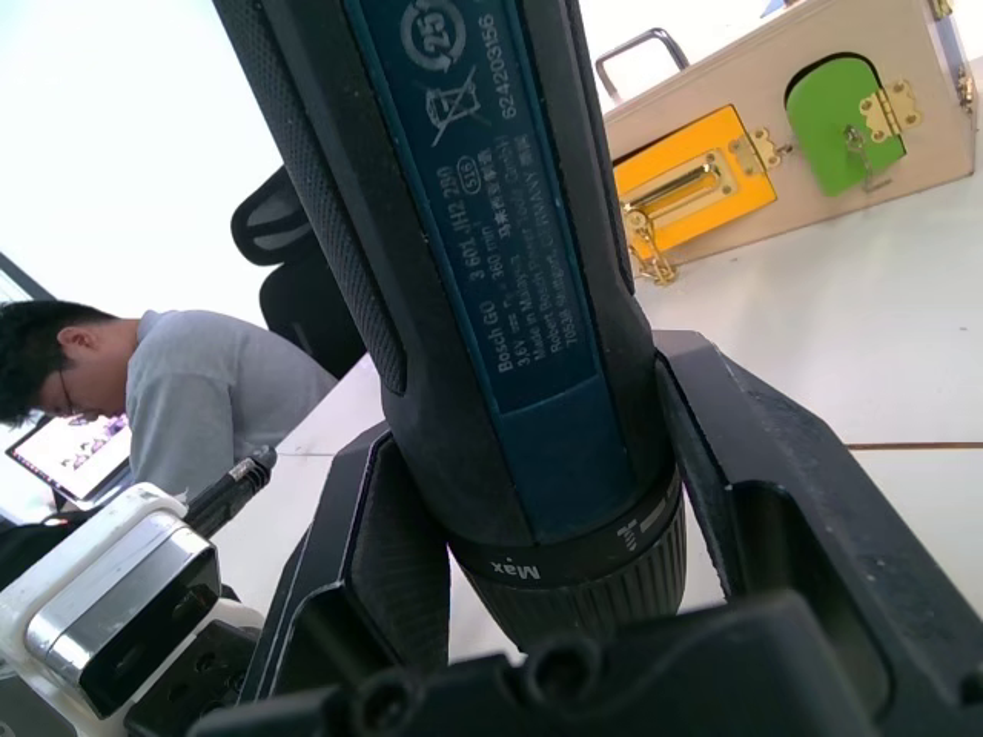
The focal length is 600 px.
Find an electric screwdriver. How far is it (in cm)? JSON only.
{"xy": [438, 129], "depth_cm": 5.6}
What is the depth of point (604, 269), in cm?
6.5
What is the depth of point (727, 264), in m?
0.386
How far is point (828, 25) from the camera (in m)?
0.299
